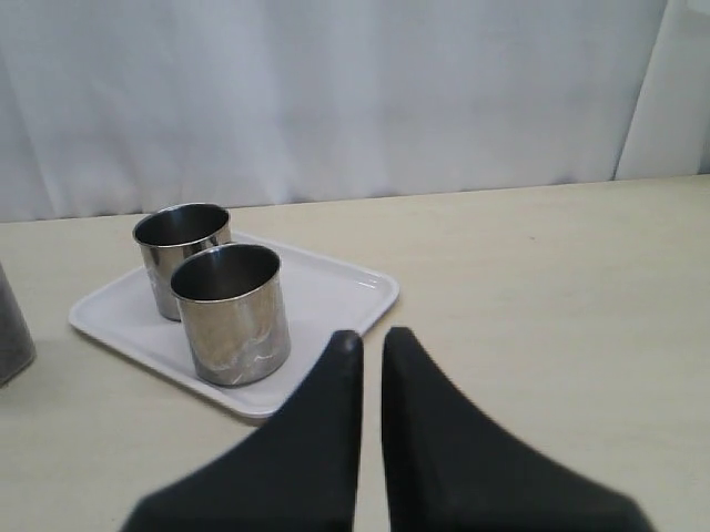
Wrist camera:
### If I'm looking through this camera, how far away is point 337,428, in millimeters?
Approximately 76 millimeters.

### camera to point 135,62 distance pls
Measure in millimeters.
Close to 623 millimeters.

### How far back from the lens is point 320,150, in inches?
About 27 inches.

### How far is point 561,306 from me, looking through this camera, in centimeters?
Close to 48 centimeters.

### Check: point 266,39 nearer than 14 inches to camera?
Nope

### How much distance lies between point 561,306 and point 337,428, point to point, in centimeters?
roughly 44 centimeters

